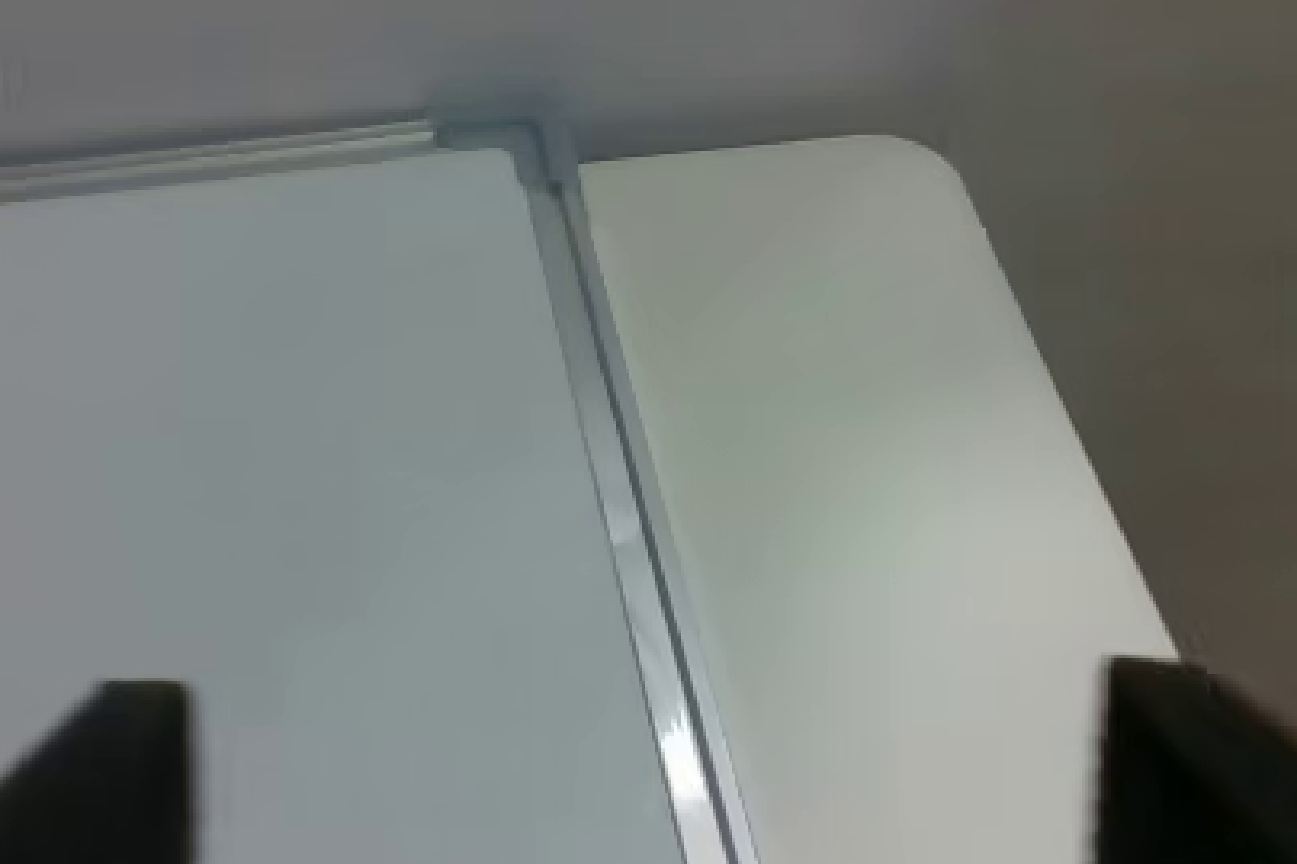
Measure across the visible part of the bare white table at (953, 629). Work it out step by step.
Physical size ≈ 13.5 cm
Endpoints: (705, 691), (1144, 582)
Size in pixels = √((1144 − 705)² + (691 − 582)²) = 452 px
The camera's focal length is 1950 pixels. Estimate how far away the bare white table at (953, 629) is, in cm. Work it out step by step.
Distance = focal length × physical size / size in pixels = 1950 × 13.5 / 452 = 58.2 cm
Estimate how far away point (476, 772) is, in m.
0.510
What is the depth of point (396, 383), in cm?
60.8
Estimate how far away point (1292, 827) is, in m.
0.097
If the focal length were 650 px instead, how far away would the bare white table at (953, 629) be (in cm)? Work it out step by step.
Distance = focal length × physical size / size in pixels = 650 × 13.5 / 452 = 19.4 cm
